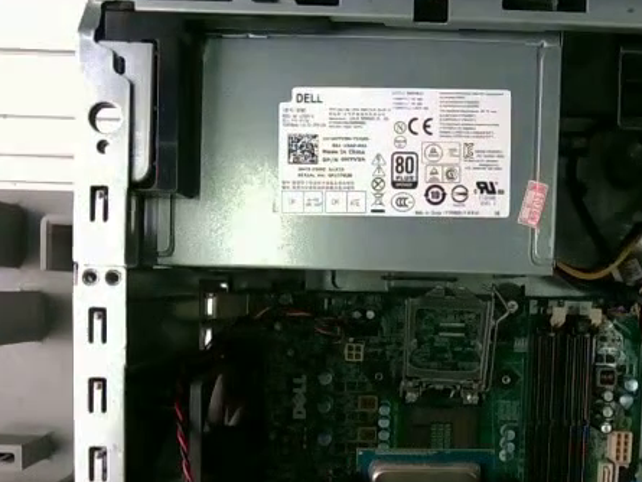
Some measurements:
Tip to tip, the grey power supply at column 380, row 153 measures about 4.7 inches.
The width of the grey power supply at column 380, row 153 is 3.1 inches.
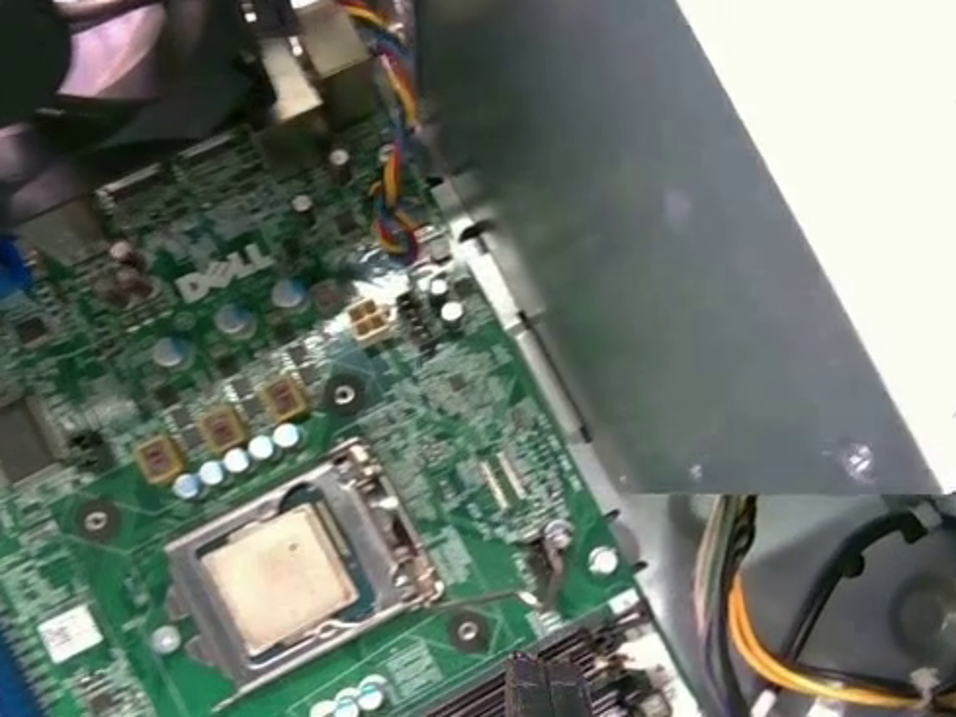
The width of the cpu at column 282, row 575 is 1.3 inches.
